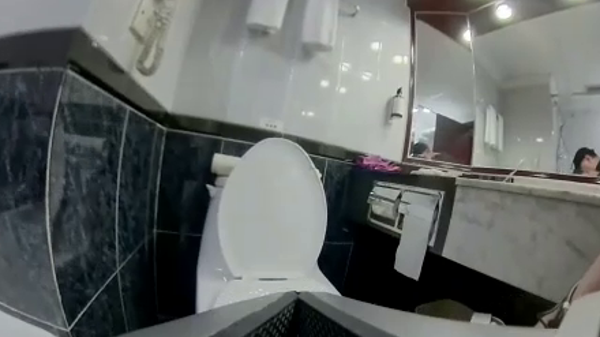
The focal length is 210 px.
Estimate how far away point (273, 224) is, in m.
0.639
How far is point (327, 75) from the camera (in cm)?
88.6
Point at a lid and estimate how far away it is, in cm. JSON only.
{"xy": [273, 202], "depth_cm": 64.7}
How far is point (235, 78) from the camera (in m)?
0.757
